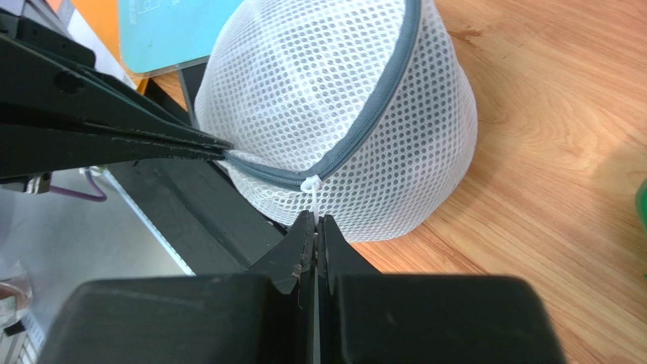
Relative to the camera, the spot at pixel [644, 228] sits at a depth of 20 cm.
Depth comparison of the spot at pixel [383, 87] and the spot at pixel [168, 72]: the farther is the spot at pixel [168, 72].
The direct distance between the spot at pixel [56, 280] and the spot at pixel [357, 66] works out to 63 cm.
